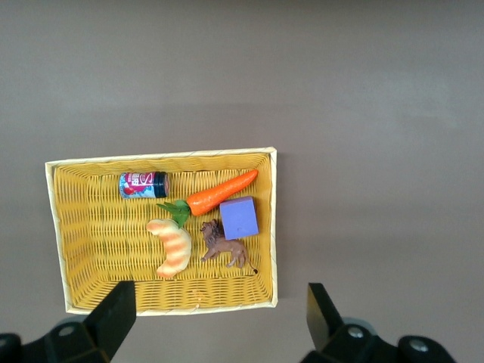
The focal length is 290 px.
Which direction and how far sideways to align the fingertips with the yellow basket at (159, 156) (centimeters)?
Left: 12.7cm.
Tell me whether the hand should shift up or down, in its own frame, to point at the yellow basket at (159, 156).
Up.
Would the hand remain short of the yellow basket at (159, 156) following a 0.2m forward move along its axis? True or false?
True.
